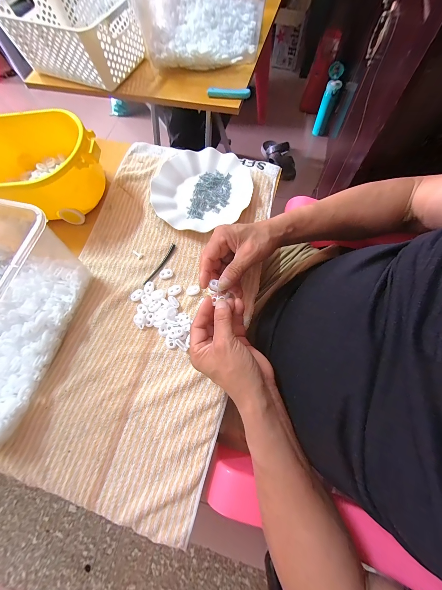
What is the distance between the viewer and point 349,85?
952 mm

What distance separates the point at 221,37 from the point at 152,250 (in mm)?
601

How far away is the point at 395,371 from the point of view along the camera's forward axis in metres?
0.192

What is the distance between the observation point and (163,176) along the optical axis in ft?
1.385

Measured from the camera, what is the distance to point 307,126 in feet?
4.075

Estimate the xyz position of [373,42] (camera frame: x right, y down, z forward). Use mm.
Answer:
(336, -557, 492)

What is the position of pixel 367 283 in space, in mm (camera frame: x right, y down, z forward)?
(168, -13, 255)

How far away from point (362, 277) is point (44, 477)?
475 mm

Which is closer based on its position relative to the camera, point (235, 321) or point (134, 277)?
point (235, 321)

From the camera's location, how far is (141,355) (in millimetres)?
330

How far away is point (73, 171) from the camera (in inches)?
13.66

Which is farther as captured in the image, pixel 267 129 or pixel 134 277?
pixel 267 129

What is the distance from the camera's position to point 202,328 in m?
0.283

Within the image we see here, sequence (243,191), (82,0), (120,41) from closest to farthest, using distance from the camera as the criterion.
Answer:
(243,191) < (120,41) < (82,0)

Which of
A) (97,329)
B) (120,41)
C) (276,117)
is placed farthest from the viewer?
(276,117)

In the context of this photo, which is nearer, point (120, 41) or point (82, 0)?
point (120, 41)

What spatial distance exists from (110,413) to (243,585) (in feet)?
2.377

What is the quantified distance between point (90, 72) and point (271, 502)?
0.898 metres

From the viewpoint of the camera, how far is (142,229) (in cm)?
41.0

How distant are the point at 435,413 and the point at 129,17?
0.880 metres

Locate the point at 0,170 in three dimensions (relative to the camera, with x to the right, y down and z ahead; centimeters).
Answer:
(-45.7, -25.7, 45.9)

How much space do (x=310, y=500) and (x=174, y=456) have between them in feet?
0.535

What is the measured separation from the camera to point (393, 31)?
1.479ft
